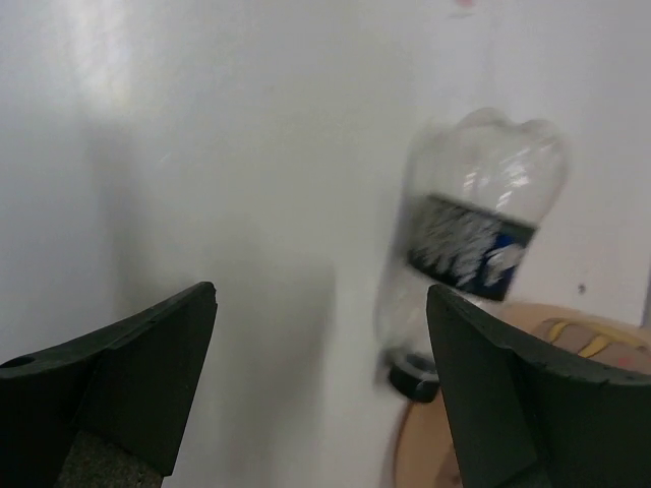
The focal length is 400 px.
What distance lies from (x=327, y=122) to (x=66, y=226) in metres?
0.114

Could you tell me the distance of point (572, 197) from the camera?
12.29 inches

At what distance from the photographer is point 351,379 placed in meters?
0.227

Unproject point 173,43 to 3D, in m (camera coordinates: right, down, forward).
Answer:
(-0.060, -0.073, 0.147)

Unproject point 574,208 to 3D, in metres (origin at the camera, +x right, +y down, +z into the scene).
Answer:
(0.192, -0.026, 0.318)

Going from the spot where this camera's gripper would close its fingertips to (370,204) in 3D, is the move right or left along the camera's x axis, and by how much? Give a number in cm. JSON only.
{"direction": "right", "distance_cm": 2.5}

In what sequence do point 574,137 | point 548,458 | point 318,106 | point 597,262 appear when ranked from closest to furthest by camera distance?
point 548,458
point 318,106
point 574,137
point 597,262

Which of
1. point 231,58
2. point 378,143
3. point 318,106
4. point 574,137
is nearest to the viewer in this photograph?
point 231,58

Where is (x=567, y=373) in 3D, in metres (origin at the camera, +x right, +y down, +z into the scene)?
(0.040, 0.023, 0.068)

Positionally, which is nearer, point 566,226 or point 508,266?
point 508,266

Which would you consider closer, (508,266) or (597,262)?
(508,266)

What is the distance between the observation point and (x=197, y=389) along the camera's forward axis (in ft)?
0.588

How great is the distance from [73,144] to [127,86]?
0.091 ft

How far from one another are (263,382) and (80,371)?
13.3cm

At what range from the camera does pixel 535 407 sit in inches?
2.64

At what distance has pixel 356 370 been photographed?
0.747 ft

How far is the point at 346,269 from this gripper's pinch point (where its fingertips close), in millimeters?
61

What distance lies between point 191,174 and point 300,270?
0.223 feet

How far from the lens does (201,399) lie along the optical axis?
7.12 inches

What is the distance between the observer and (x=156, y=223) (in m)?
0.156

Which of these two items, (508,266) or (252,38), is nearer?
(252,38)

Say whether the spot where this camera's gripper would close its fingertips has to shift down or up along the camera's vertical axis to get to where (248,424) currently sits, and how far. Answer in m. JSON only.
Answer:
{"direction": "down", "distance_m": 0.072}

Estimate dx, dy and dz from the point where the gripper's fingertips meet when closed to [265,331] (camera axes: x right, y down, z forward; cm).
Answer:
(-2.7, 2.5, 4.3)

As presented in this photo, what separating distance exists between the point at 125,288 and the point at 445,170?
0.546ft

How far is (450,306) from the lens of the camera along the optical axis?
4.70 inches

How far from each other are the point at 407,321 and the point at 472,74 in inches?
5.73

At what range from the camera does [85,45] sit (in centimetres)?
13.3
